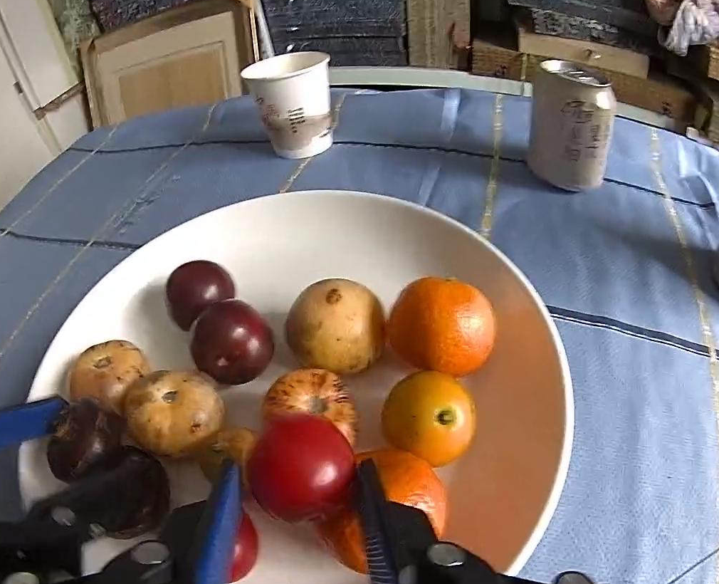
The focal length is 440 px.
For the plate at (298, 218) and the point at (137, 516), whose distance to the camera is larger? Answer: The plate at (298, 218).
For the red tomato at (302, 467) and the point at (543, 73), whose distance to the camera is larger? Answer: The point at (543, 73).
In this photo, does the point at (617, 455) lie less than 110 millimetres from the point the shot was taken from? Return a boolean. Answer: False
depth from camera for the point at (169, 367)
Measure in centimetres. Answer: 21.5 centimetres.
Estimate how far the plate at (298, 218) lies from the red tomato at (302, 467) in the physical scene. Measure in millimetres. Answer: 180 millimetres.
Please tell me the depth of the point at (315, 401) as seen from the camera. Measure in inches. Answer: 6.3 inches.
